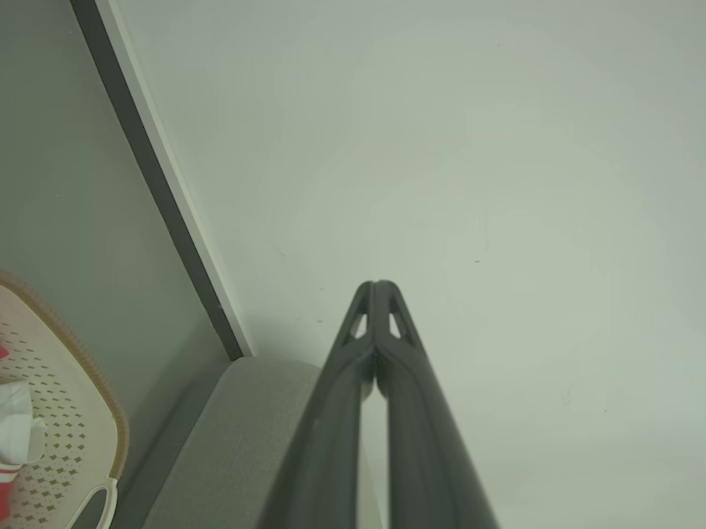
From where this photo was taken, how far away is the surface at x=501, y=110?
a. 279 millimeters
b. 543 millimeters
c. 144 millimeters
b.
I'd like the distance from the camera to the surface at x=192, y=224.
a. 335 millimeters
b. 697 millimeters
c. 232 millimeters
d. 483 millimeters
b.
Estimate the camera's range to the surface at x=682, y=403.
a. 155 millimeters
b. 735 millimeters
c. 338 millimeters
b.
Judging by depth only, is the surface at x=337, y=218 nearer to the viewer than the surface at x=580, y=463?
a. Yes
b. No
a.
